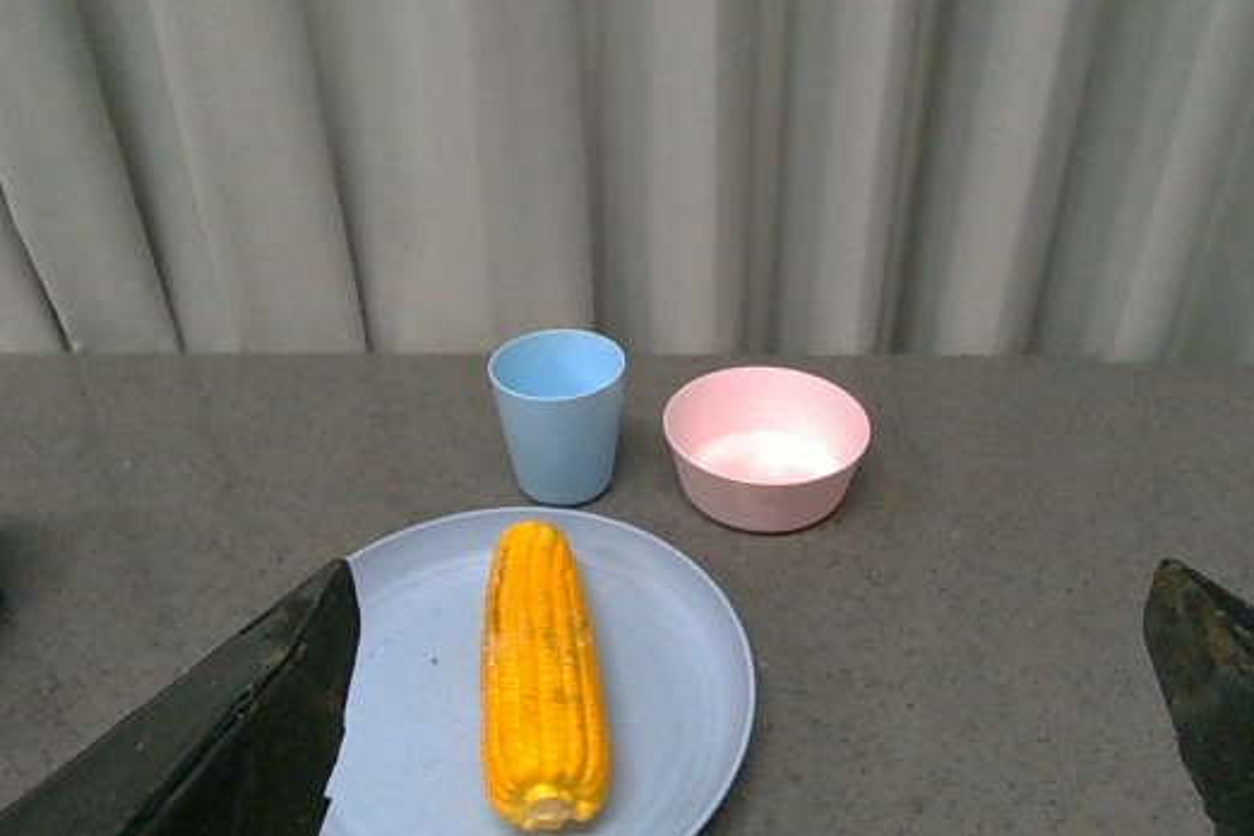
* **the corn seen at column 544, row 671 est. width:** 1.9 inches
